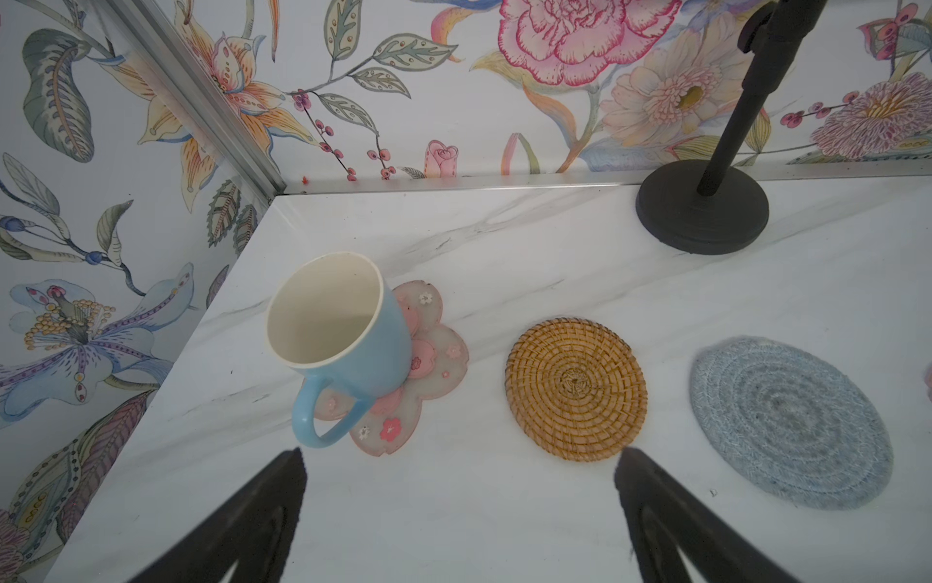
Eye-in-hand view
**Quick check: width of the rattan coaster @ 574,379? In inches, please.**
To fit around the rattan coaster @ 574,379, the fingers should spread 4.2 inches.

**Depth estimate for the rattan coaster @ 574,379, please. In inches, please.**
Judging by eye, the rattan coaster @ 574,379 is 10.4 inches from the camera.

**What's the z-distance of the pink flower coaster @ 383,430 from the camera? In inches, please.**
Seen from the camera, the pink flower coaster @ 383,430 lies at a depth of 10.7 inches.

